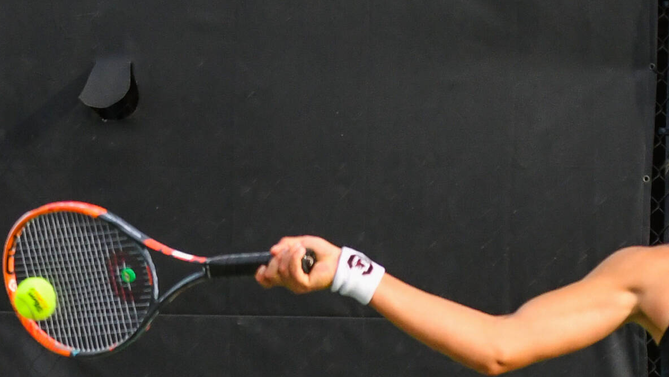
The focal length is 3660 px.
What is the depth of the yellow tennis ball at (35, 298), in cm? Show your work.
Opposite edges: (13, 298), (57, 298)
Real size ≈ 10.4 cm
Apparent size = 57 − 13 = 44 px
Distance = focal length × real size ÷ apparent size = 3660 × 10.4 ÷ 44 = 865.1 cm
